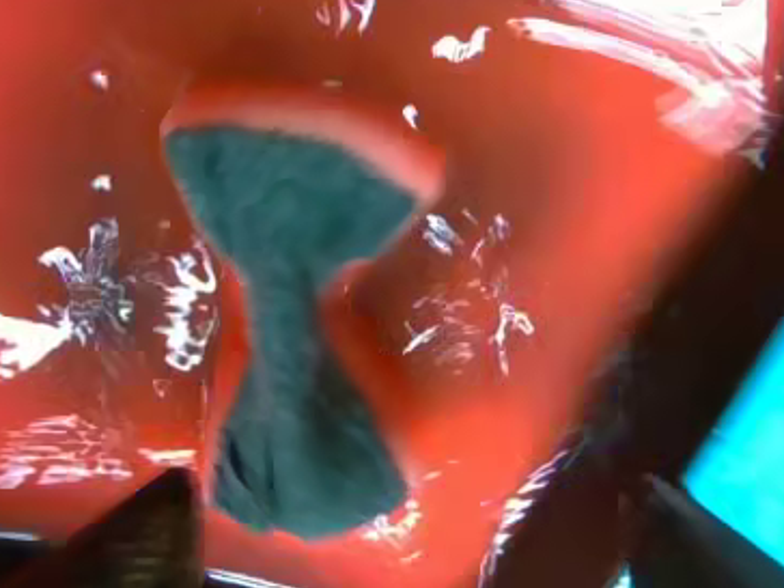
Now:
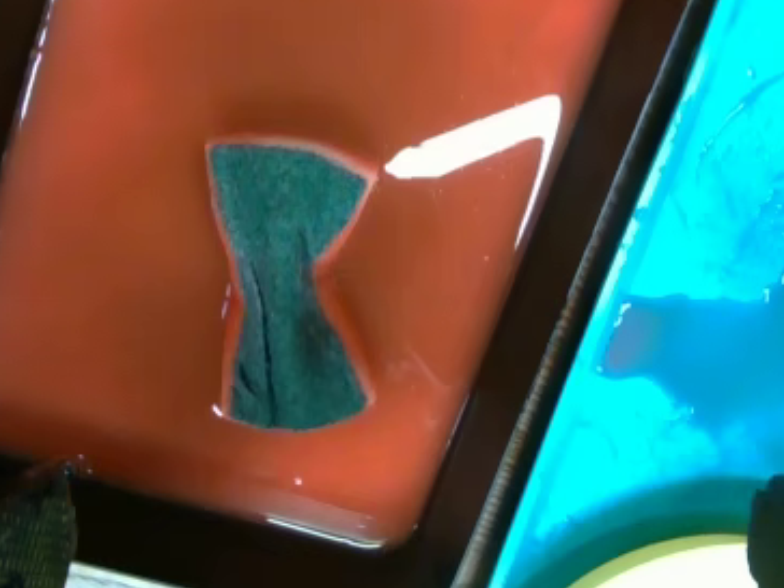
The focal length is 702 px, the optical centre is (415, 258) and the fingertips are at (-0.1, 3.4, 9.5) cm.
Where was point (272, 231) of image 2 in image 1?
[266, 274]
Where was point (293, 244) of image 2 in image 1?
[296, 290]
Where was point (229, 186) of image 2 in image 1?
[202, 196]
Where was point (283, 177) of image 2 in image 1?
[285, 188]
